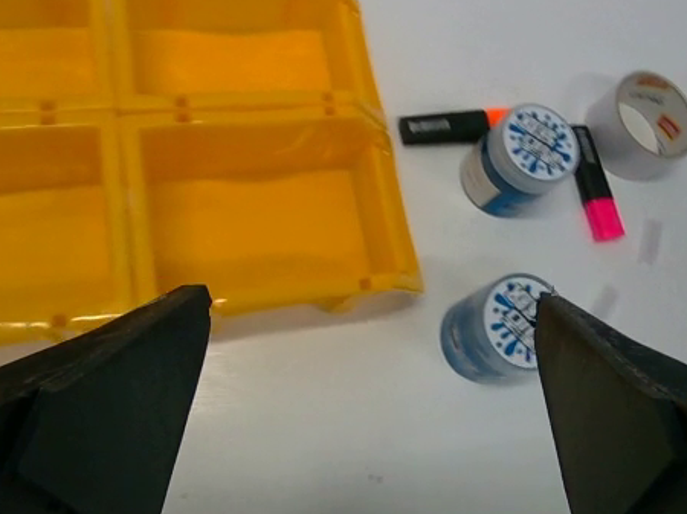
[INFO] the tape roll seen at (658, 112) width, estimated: 9.6 cm.
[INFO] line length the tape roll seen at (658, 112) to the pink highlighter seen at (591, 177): 11.1 cm.
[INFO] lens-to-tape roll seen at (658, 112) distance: 54.7 cm.
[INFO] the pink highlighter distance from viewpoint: 50.2 cm.
